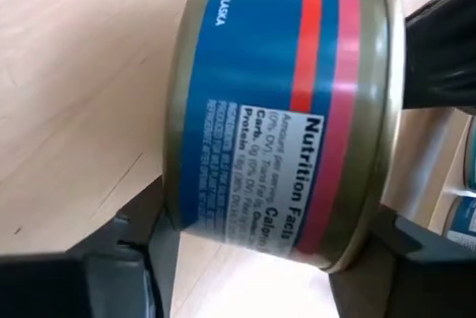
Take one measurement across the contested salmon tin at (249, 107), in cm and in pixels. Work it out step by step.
Actual span ≈ 4.7 cm
Edge pixels: (169, 99), (398, 124)
Apparent span = √((398 - 169)² + (124 - 99)²) = 230 px
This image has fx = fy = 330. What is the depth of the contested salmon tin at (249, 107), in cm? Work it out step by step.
Distance from the camera = focal length · actual span / apparent span = 330 · 4.7 / 230 = 6.7 cm
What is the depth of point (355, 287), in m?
0.073
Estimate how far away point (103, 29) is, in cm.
10.9
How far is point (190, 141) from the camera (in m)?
0.072
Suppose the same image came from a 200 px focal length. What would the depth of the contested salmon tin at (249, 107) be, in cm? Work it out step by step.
Distance from the camera = focal length · actual span / apparent span = 200 · 4.7 / 230 = 4.1 cm
